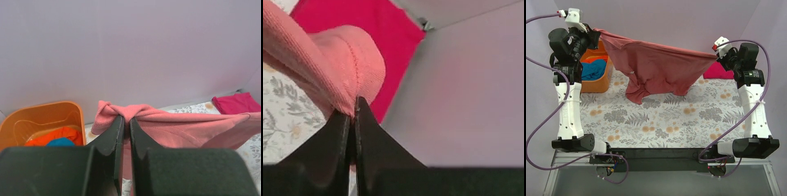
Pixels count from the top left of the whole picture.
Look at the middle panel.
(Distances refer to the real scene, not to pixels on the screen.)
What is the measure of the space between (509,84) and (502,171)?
485 millimetres

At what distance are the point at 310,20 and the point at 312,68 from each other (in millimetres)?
415

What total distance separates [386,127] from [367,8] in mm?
211

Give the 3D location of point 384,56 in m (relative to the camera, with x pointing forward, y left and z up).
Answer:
(0.593, 0.015, 0.070)

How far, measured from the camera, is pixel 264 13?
10.8cm

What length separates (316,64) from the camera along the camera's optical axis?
0.401ft

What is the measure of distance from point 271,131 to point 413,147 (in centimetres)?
21.6

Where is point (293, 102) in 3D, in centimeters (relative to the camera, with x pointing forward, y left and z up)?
(50.4, 14.5, -0.7)

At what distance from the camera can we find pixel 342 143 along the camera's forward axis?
9.5 cm

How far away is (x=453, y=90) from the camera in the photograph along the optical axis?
571 millimetres

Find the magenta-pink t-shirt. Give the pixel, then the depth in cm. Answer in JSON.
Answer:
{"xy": [356, 6], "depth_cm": 56.2}

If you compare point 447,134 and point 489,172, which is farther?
point 447,134

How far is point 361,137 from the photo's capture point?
3.89 inches

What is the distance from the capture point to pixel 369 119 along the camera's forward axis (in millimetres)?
117

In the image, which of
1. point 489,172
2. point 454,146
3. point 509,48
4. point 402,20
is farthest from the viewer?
point 402,20

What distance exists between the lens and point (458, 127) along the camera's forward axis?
0.519 m

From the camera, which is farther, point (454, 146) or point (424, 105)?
point (424, 105)

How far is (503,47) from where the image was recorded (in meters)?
0.547
